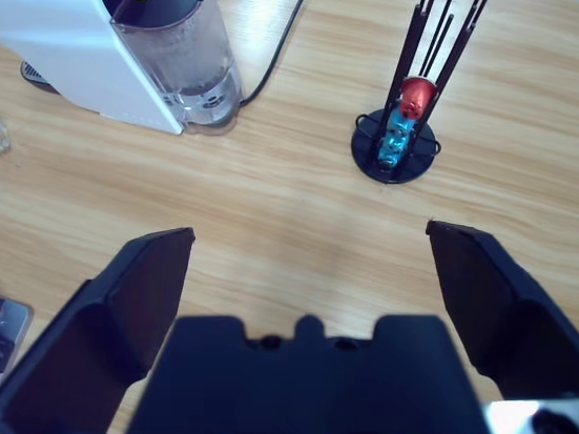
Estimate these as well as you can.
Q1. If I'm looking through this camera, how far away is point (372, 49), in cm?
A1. 47.5 centimeters

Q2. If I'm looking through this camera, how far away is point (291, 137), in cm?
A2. 43.9 centimeters

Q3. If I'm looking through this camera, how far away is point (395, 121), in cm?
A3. 31.9 centimeters

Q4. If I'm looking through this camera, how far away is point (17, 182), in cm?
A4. 45.0 centimeters

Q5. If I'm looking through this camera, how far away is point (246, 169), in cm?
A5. 42.8 centimeters

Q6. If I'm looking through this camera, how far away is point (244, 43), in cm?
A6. 49.6 centimeters

